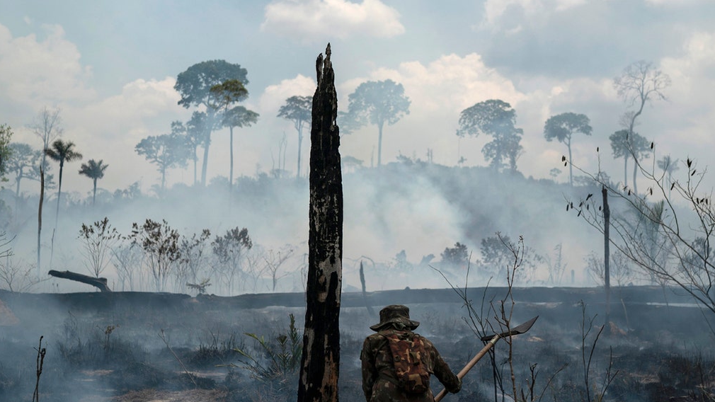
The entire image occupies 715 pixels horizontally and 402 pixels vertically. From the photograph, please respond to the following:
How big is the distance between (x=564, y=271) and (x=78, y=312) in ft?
142

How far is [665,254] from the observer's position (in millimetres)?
31050

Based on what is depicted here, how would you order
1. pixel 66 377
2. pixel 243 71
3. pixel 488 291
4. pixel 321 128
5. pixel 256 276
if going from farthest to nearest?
pixel 243 71 > pixel 256 276 > pixel 488 291 > pixel 66 377 > pixel 321 128

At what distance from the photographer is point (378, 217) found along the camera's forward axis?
55.8 m

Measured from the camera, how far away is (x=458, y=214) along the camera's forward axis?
55.8 meters

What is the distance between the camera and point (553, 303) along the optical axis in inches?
881

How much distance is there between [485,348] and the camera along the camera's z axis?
499 cm

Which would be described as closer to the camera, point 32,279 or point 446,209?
point 32,279

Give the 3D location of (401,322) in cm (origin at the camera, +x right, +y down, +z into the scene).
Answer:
(39, 106, 448)

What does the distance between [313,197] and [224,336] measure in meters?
13.0

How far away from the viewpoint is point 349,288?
4378 cm

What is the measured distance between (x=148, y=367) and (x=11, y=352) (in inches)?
138

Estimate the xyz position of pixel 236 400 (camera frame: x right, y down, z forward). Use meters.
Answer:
(-2.27, 3.75, 9.60)

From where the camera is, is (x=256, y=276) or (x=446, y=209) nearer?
(x=256, y=276)

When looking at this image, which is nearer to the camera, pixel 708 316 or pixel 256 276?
pixel 708 316

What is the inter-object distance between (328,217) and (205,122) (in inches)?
2127

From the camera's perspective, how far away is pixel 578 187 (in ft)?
210

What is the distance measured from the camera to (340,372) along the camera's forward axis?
12071 mm

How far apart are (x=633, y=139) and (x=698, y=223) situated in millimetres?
15344

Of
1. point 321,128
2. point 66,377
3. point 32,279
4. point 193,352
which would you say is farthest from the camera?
point 32,279

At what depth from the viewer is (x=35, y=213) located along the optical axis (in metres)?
57.0

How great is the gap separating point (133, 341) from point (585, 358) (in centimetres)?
1275

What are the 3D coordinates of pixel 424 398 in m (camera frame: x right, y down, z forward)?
(0.55, 1.61, 4.15)
